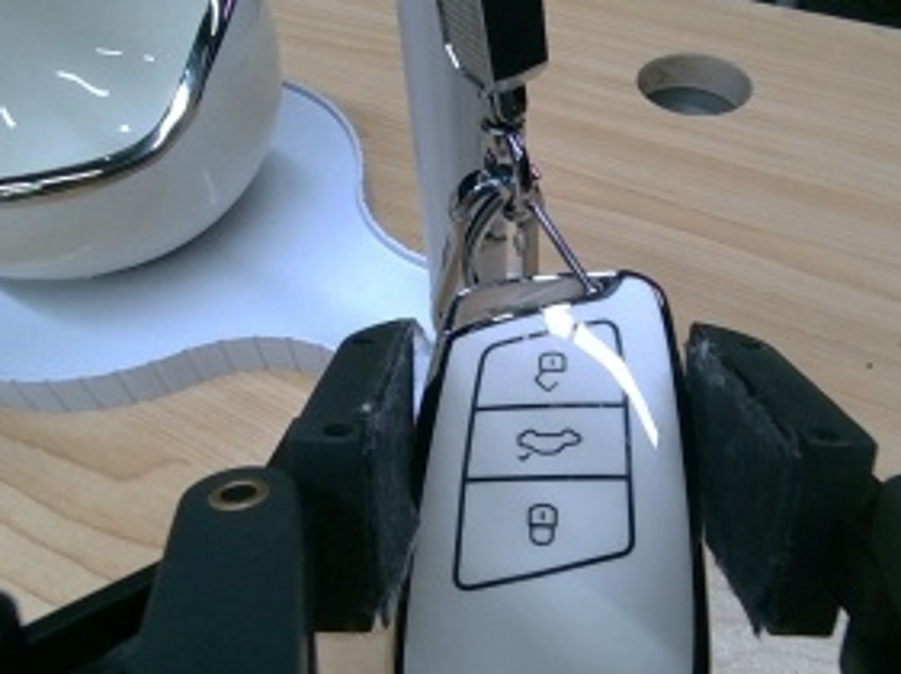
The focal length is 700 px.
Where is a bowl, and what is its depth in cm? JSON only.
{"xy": [46, 104], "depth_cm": 23.6}
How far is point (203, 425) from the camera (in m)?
0.206
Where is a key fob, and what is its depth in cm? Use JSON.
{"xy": [553, 611], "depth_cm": 8.1}
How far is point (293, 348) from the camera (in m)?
0.211
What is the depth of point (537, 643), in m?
0.079
